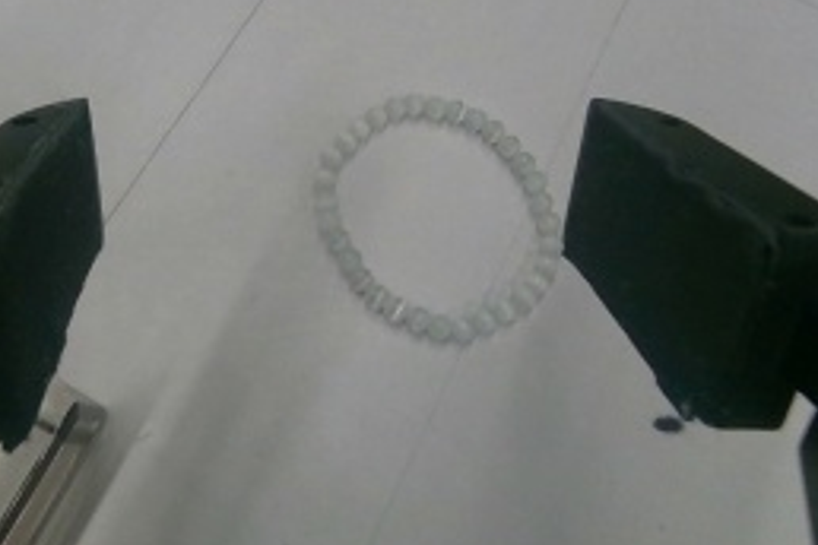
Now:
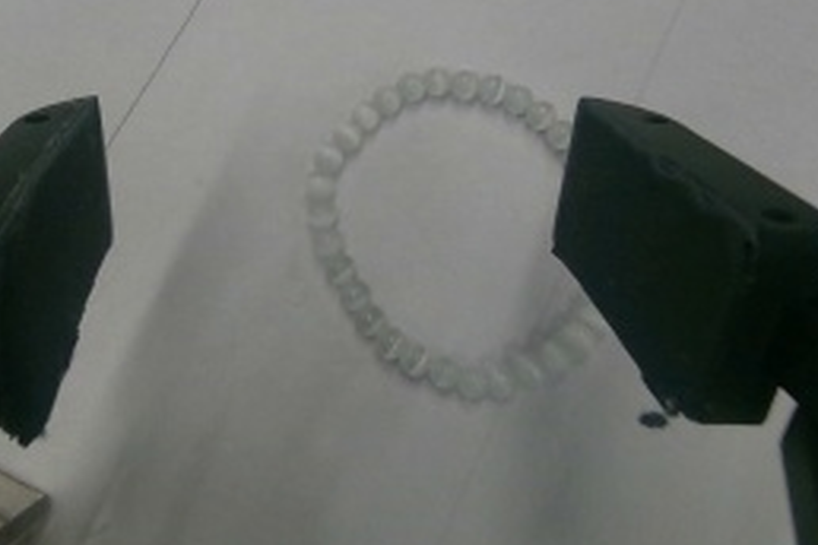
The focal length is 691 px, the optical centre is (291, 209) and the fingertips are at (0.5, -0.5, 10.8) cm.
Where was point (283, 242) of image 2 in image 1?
[294, 219]
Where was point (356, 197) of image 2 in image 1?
[351, 187]
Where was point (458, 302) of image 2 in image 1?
[429, 267]
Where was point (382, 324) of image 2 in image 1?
[369, 282]
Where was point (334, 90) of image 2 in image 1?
[337, 108]
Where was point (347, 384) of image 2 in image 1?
[341, 327]
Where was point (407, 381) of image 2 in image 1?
[389, 325]
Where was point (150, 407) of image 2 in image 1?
[186, 342]
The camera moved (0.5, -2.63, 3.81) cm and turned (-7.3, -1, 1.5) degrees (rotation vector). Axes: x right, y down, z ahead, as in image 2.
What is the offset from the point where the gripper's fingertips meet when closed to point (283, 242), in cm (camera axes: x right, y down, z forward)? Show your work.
In image 1: (294, 219)
Lens distortion: small
Corrected for the turn = (294, 219) rotated by (7.3, 1, -1.5) degrees = (305, 130)
Parallax in y = 130 - 242 = -112 px
Pixels from centre = 130 - 209 = -79 px
Depth = (focal length * move down - pixels from centre * move ahead) / parallax = (691 * (-2.63) - (-79) * 3.81) / (-112) = (-1817.33 - (-300.99)) / (-112) = -1516.34 / (-112) = 13.5 cm
Right of the camera = (x - centre x) * depth / focal length = (283 - 291) * 13.5 / 691 = -0.2 cm
Down from the camera = (y - centre y) * depth / focal length = (242 - 209) * 13.5 / 691 = 0.6 cm
From the fingertips = (right, down, depth) - fingertips = (-0.2, 0.6, 13.5) - (0.5, -0.5, 10.8) = (-0.7, 1.1, 2.7) cm
Between the fingers? no
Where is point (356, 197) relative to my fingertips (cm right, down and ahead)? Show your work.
In image 1: (351, 187)
Lens distortion: small
Corrected for the turn = (351, 187) rotated by (7.3, 1, -1.5) degrees = (362, 96)
Parallax in y = 96 - 197 = -101 px
Pixels from centre = 96 - 209 = -113 px
Depth = (focal length * move down - pixels from centre * move ahead) / parallax = (691 * (-2.63) - (-113) * 3.81) / (-101) = (-1817.33 - (-430.53)) / (-101) = -1386.8 / (-101) = 13.7 cm
Right of the camera = (x - centre x) * depth / focal length = (356 - 291) * 13.7 / 691 = 1.3 cm
Down from the camera = (y - centre y) * depth / focal length = (197 - 209) * 13.7 / 691 = -0.2 cm
From the fingertips = (right, down, depth) - fingertips = (1.3, -0.2, 13.7) - (0.5, -0.5, 10.8) = (0.8, 0.3, 2.9) cm
Between the fingers? no
